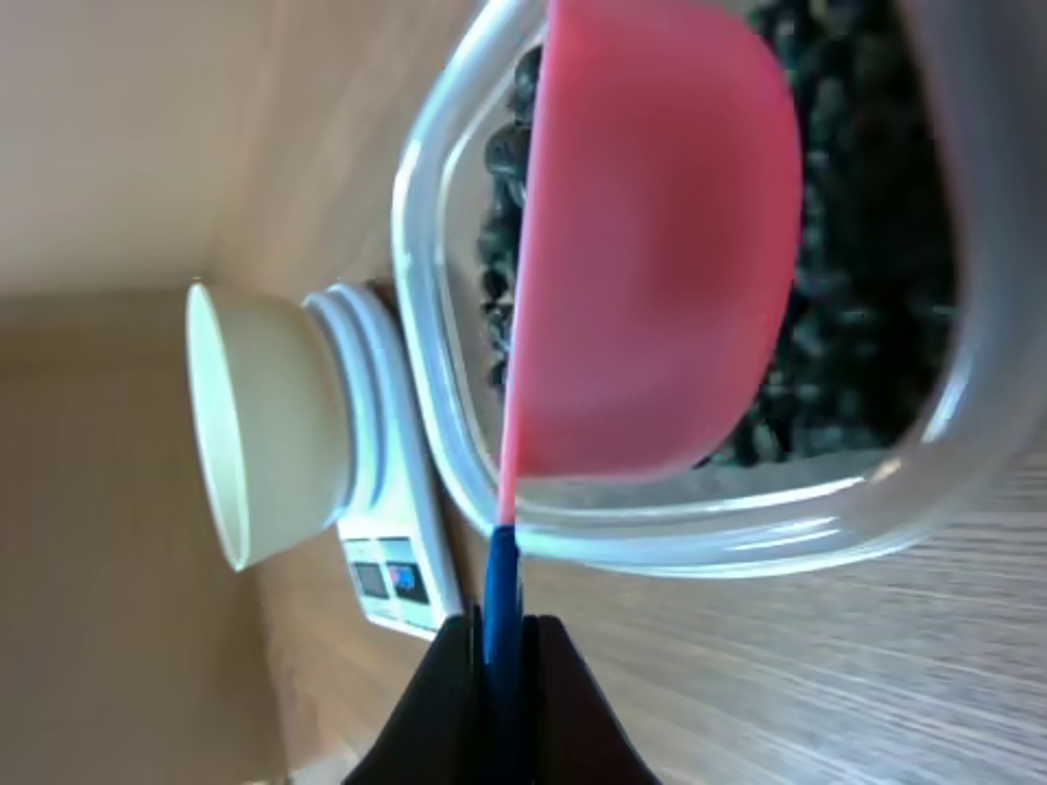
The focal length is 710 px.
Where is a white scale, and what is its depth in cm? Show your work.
Position in the image: (391, 520)
Opposite edges: (337, 287), (413, 632)
Size in pixels = √((413 − 337)² + (632 − 287)²) = 353 px
Real size ≈ 21.0 cm
Depth = focal length × real size ÷ size in pixels = 710 × 21.0 ÷ 353 = 42.2 cm
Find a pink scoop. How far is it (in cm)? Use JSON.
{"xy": [662, 214], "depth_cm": 9.1}
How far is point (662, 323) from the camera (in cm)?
9.3
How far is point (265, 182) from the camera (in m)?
0.67
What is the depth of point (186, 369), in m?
1.13
